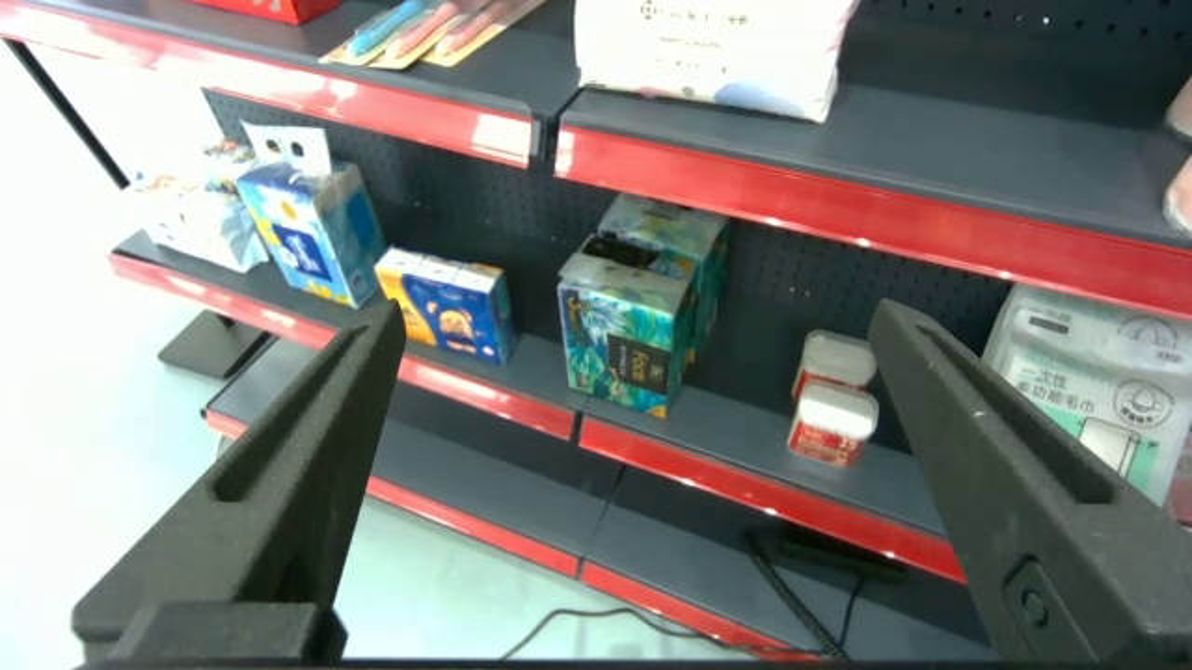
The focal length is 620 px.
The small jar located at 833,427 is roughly 8.0 centimetres across.
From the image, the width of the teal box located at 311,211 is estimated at 14.5 centimetres.
